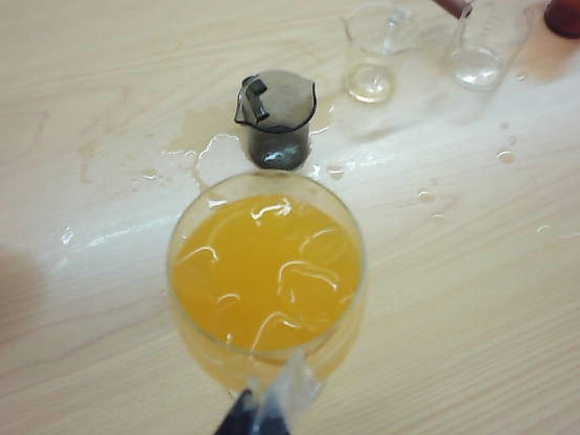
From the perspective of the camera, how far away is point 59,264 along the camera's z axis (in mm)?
361

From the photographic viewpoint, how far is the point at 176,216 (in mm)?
379

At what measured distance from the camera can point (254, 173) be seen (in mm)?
388

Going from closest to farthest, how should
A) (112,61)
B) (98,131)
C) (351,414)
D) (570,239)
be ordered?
(351,414) → (570,239) → (98,131) → (112,61)

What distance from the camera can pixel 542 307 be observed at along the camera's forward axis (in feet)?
1.15

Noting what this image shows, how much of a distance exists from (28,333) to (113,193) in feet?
0.39

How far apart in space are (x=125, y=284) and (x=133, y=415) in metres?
0.09

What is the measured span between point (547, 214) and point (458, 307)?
0.12 meters

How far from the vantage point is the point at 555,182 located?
1.306 feet

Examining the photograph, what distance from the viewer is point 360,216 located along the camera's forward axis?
1.252 feet

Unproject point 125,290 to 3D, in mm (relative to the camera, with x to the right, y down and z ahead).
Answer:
(-120, 53, 353)

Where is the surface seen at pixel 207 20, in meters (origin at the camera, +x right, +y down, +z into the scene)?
(-0.081, -0.194, 0.473)

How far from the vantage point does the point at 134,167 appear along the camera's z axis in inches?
15.69

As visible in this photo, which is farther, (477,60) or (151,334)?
(477,60)

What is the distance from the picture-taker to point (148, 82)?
0.44 metres

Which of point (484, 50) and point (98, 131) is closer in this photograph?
point (98, 131)

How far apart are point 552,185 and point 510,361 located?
0.16 meters

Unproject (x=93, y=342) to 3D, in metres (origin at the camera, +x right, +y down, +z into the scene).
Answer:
(-0.137, 0.087, 0.336)

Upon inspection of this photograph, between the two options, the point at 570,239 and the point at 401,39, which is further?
the point at 401,39

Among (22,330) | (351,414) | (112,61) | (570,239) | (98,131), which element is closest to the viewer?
(351,414)

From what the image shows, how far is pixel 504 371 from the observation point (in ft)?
1.08

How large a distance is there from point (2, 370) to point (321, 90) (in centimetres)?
33.3

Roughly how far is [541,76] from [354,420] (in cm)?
35.9
